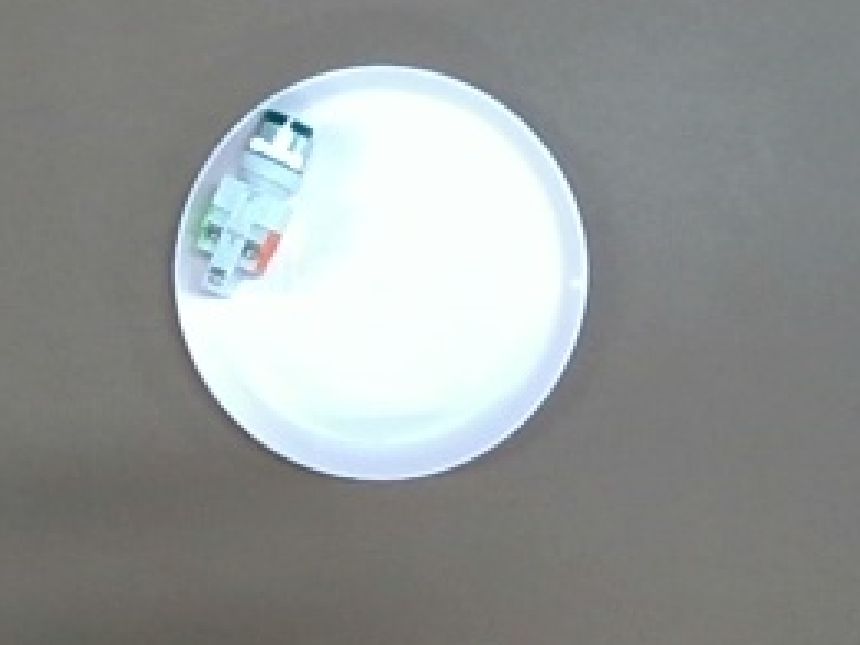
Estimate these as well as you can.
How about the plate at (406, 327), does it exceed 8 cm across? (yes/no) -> Yes.
